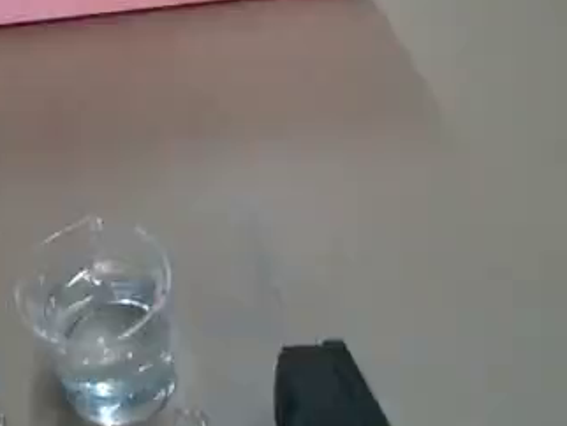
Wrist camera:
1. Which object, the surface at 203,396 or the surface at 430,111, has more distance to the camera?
It's the surface at 430,111.
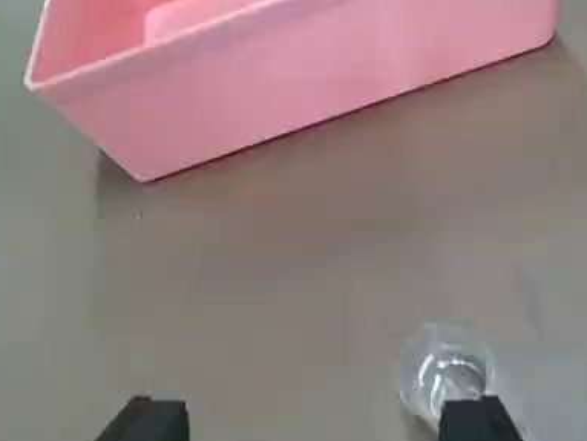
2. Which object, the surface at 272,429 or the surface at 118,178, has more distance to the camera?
It's the surface at 118,178.
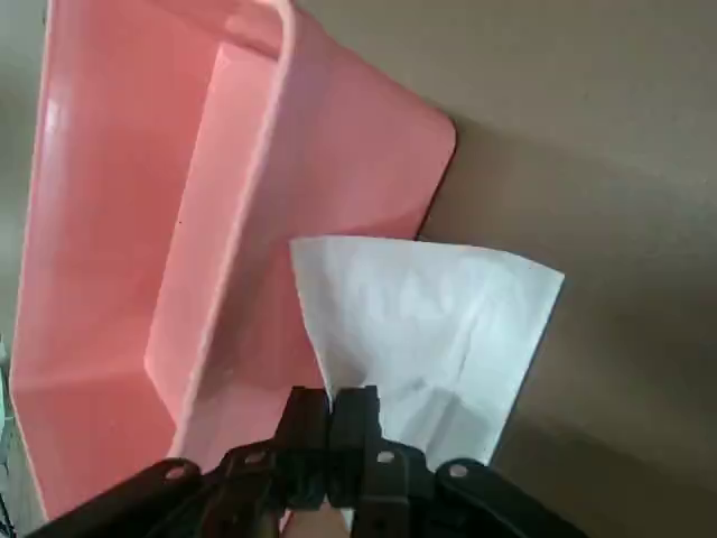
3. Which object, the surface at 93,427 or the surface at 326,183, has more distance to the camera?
It's the surface at 93,427.
